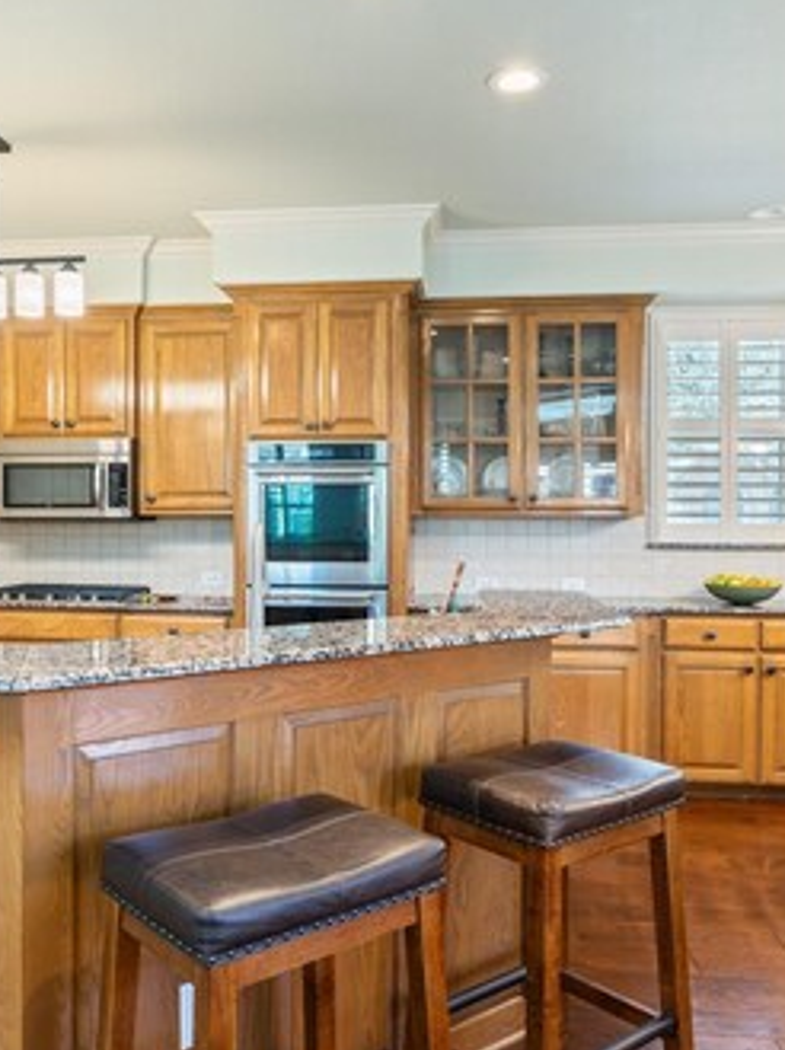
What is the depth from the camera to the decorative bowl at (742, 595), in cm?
443.4
